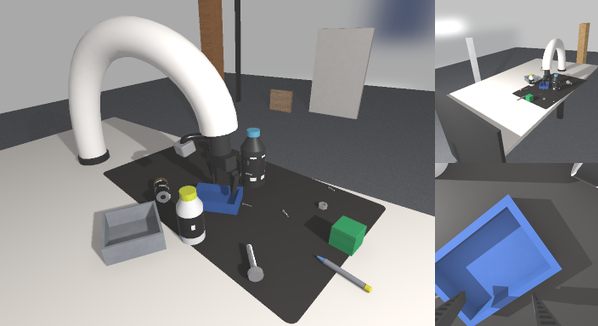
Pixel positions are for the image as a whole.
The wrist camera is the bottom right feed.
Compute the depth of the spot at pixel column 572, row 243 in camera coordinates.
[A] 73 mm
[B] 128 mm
B
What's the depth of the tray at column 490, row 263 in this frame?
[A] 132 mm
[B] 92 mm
A
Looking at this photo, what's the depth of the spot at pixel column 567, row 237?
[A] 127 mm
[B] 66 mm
A
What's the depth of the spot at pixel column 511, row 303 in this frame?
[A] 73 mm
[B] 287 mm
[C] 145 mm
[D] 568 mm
C
